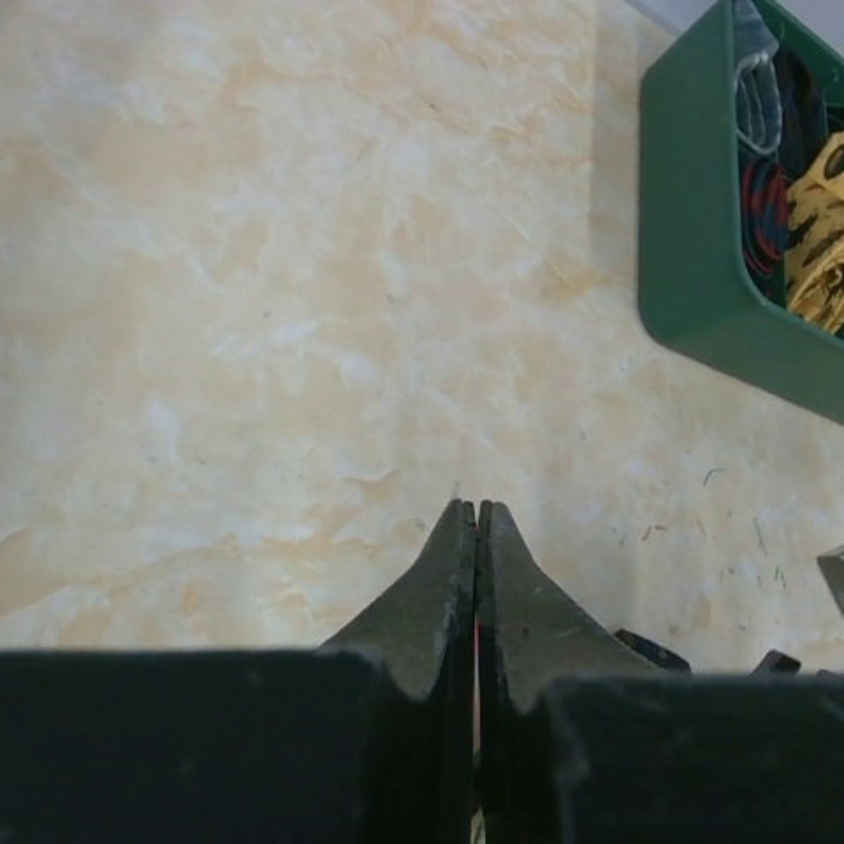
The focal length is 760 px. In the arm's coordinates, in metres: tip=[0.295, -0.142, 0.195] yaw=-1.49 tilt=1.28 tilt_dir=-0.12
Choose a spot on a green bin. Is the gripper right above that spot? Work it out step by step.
Green bin: pixel (709, 315)
Spot straight below the gripper: (223, 607)
Gap right in the image ≈ 0.233 m
Gap up in the image ≈ 0.169 m
Image right, in the arm's axes = (cos(yaw), sin(yaw)) = (cos(-1.49), sin(-1.49)) = (0.081, -0.997)
Image up, in the arm's axes = (-sin(yaw), cos(yaw)) = (0.997, 0.081)
Move = gap right × image right + gap up × image up = 0.233 × (0.081, -0.997) + 0.169 × (0.997, 0.081) = (0.187, -0.219) m
Goal = tip + move = (0.295, -0.142) + (0.187, -0.219) = (0.482, -0.361) m
Length of the move = √(0.187² + (-0.219)²) = 0.288 m
Lined up (within 0.02 m)? 0.288 ≥ 0.02, so no
